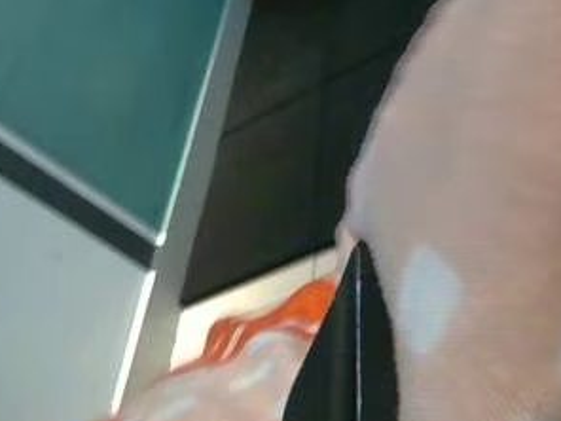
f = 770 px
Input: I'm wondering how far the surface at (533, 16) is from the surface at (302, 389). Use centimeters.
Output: 4.1 cm
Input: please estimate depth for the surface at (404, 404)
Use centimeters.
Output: 6.6 cm
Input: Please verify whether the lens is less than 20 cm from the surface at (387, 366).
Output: yep
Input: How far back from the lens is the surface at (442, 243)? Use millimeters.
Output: 65 mm
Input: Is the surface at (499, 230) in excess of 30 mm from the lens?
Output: yep
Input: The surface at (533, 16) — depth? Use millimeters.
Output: 61 mm
